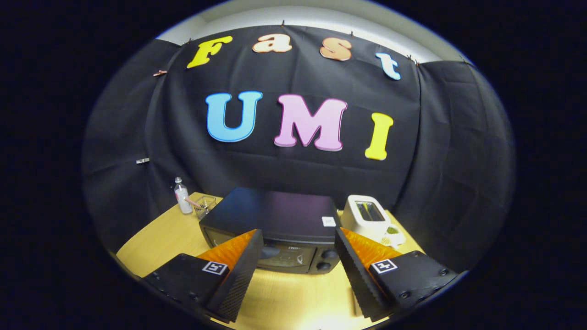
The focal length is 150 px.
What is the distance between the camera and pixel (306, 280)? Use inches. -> roughly 11.9 in
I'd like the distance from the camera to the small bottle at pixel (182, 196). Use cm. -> roughly 47.1 cm
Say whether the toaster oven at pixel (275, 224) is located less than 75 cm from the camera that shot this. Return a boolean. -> true
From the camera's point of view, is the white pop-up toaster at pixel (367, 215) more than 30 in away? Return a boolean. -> false
